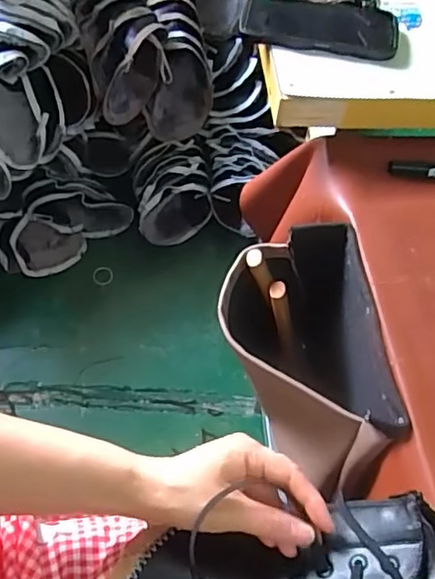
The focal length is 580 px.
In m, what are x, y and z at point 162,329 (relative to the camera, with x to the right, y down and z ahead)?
(-0.121, 0.089, 1.270)

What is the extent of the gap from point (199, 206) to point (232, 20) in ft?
1.676

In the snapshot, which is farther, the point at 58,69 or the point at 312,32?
the point at 58,69

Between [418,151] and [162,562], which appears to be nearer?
[162,562]

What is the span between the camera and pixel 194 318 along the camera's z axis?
129.1 cm

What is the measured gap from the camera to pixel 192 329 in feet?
4.192

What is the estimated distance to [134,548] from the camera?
0.399 m

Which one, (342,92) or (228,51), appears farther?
(228,51)

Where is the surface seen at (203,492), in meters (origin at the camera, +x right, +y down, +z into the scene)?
(-0.009, 0.130, 0.369)

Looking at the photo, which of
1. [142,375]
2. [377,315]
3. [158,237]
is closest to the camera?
[377,315]

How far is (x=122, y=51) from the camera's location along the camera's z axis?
122.9 centimetres

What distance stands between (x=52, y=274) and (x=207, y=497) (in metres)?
1.049

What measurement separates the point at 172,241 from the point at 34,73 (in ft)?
1.582

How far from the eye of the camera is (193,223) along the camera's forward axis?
142.3cm

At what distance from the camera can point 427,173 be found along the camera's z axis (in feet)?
2.039

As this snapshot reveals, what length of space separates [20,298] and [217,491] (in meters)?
1.036

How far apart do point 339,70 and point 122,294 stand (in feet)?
2.745

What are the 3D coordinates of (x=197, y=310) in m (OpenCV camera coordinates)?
(-0.048, 0.048, 1.302)

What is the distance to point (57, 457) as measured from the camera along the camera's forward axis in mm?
374

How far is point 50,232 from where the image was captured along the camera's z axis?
135.5 centimetres

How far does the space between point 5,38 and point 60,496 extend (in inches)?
36.13

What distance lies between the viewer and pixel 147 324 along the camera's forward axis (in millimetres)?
1285

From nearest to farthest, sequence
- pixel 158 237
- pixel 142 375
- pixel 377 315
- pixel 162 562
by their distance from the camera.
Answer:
pixel 162 562 < pixel 377 315 < pixel 142 375 < pixel 158 237
